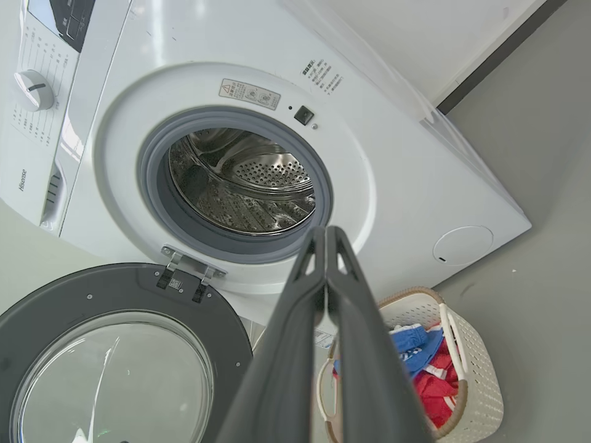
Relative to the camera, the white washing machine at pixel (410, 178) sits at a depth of 46 cm.
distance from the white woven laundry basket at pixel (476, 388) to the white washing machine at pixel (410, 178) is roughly 31 cm
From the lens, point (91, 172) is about 52 cm away.
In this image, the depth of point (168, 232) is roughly 62 cm.
